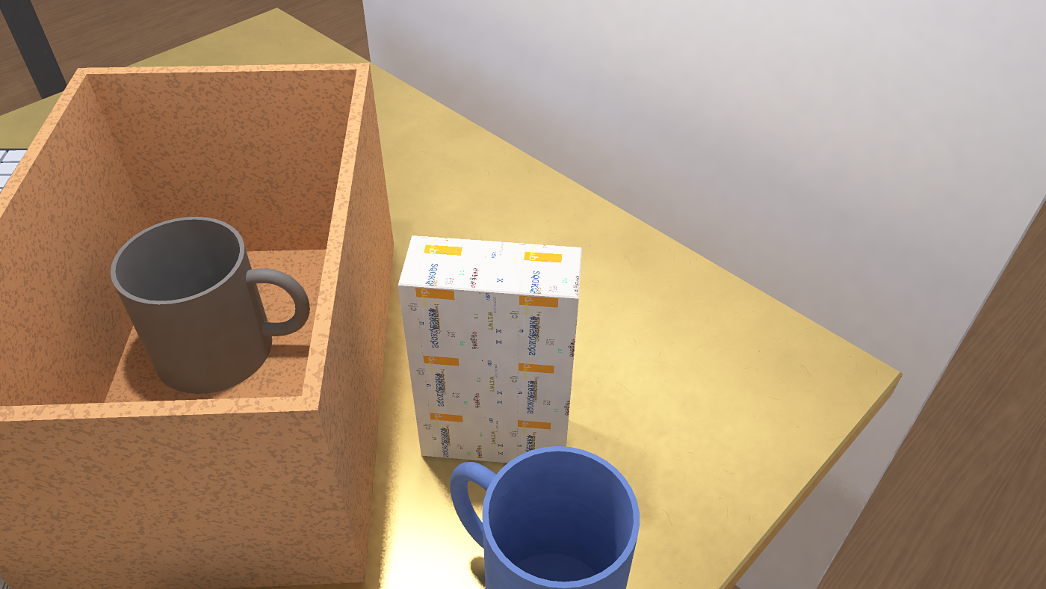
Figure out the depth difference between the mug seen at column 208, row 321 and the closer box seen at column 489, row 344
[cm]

7.5 cm.

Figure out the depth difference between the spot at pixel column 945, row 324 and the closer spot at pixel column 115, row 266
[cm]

17.5 cm.

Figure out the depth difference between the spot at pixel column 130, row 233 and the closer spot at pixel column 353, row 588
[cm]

14.0 cm.

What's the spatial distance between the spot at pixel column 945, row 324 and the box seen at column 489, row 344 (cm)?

46.0 cm.

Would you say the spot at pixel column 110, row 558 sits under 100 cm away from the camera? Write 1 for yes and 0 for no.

1

